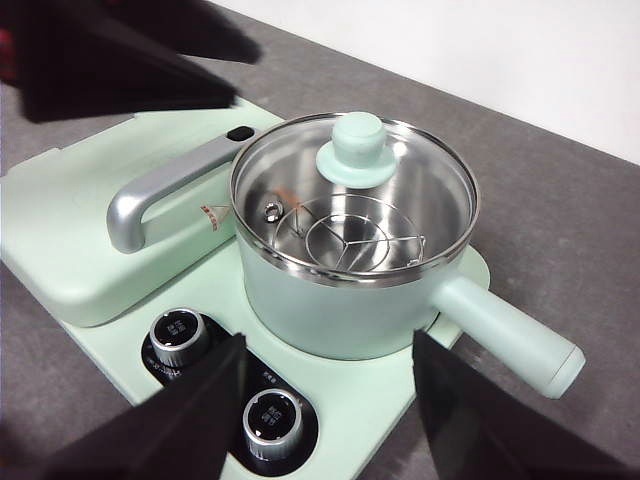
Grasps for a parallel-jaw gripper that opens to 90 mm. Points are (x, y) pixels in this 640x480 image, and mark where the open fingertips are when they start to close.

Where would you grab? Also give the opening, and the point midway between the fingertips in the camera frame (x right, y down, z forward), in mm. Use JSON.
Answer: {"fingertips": [[217, 399], [333, 460]], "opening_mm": 78, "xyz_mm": [-32, 110, 262]}

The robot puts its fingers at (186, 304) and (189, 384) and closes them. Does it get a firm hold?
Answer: Yes

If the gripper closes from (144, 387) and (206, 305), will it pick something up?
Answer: No

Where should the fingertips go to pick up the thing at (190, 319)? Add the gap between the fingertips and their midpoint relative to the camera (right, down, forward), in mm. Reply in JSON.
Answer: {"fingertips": [[178, 392], [183, 300]], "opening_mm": 69, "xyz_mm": [-96, 69, 298]}

